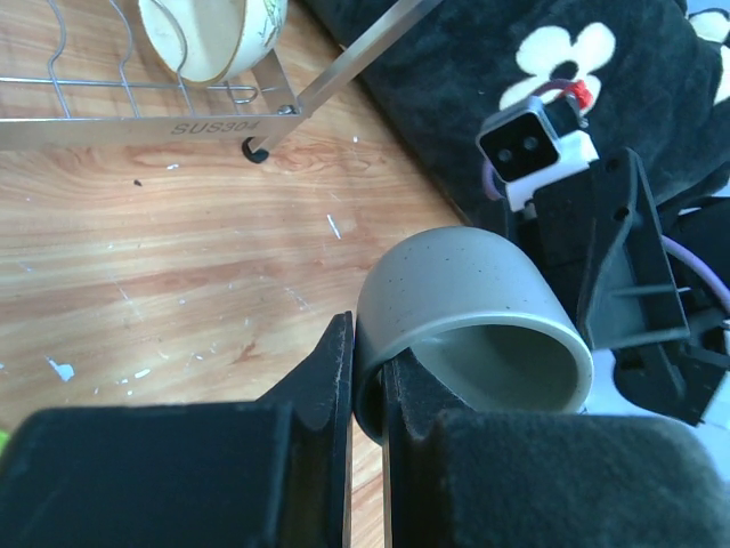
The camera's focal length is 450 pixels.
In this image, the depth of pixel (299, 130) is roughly 0.44 m.
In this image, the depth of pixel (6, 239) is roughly 0.24 m.
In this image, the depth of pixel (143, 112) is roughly 0.33 m.
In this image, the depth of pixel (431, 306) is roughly 0.11 m.
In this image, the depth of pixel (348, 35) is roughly 0.46 m.
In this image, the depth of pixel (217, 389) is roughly 0.31 m.
